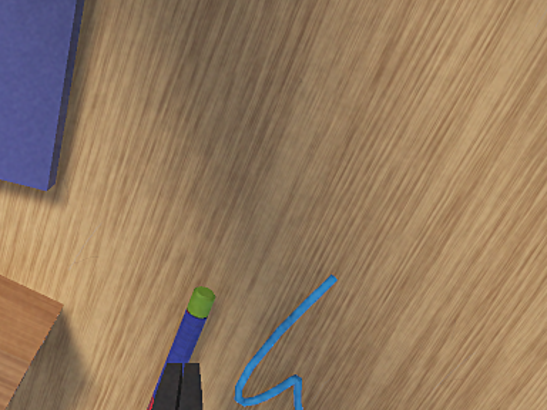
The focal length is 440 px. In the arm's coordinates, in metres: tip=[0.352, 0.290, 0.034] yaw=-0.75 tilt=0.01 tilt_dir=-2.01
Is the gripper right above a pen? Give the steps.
Pen: pixel (183, 342)
Going straight down, the gripper lands at: (190, 303)
Gap right in the image ≈ -0.003 m
Gap up in the image ≈ -0.018 m
Image right, in the arm's axes = (cos(yaw), sin(yaw)) = (cos(-0.75), sin(-0.75)) = (0.732, -0.682)
Image up, in the arm's axes = (-sin(yaw), cos(yaw)) = (0.682, 0.732)
Move = gap right × image right + gap up × image up = -0.003 × (0.732, -0.682) + (-0.018) × (0.682, 0.732) = (-0.014, -0.011) m
Target = tip + move = (0.352, 0.290) + (-0.014, -0.011) = (0.338, 0.279) m
Length of the move = √((-0.014)² + (-0.011)²) = 0.018 m
Lined up (within 0.02 m)? 0.018 < 0.02, so yes
